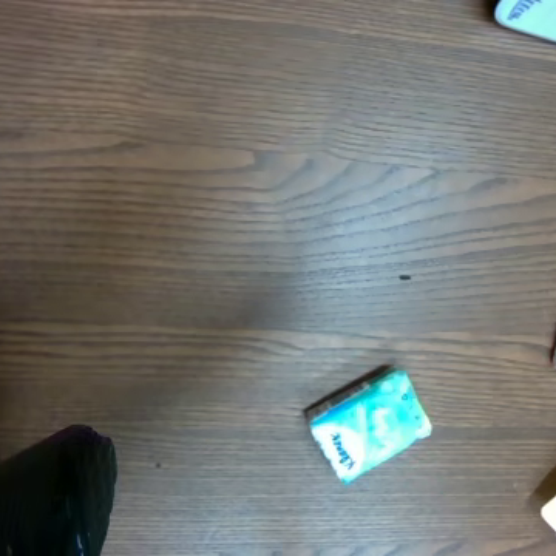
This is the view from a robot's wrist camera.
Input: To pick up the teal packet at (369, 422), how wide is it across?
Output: For the teal packet at (369, 422), the width is 7.2 cm.
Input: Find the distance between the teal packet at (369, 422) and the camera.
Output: The camera is separated from the teal packet at (369, 422) by 34.1 cm.
